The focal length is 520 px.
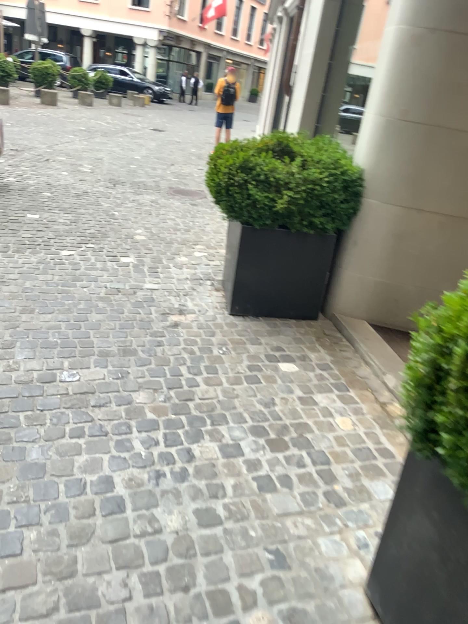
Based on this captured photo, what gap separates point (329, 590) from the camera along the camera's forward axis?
1.52 metres

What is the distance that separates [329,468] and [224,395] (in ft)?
2.09

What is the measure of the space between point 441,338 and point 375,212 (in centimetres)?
223

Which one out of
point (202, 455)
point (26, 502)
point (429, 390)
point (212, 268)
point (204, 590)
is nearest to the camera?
point (429, 390)

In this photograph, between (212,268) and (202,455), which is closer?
(202,455)

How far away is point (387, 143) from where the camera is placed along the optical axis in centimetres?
301

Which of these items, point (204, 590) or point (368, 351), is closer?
point (204, 590)

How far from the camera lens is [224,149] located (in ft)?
10.5

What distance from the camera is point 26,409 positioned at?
216cm

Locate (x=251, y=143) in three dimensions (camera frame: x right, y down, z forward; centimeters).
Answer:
(11, -99, 316)

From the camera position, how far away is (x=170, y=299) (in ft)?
11.2

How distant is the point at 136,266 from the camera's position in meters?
3.94

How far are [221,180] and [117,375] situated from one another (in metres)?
1.34

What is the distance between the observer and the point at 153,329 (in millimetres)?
2986

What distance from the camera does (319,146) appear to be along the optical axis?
3168 millimetres

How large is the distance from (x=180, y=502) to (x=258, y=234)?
185 cm

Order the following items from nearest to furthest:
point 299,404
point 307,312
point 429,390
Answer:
point 429,390 < point 299,404 < point 307,312

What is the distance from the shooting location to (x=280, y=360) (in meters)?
2.86

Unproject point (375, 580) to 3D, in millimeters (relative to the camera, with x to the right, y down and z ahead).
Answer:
(426, 824, 1545)

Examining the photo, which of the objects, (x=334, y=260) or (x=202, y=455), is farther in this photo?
(x=334, y=260)

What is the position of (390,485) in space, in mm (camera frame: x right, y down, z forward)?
(598, 686, 1966)

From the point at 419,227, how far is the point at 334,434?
4.88ft

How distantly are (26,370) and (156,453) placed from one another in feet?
2.75
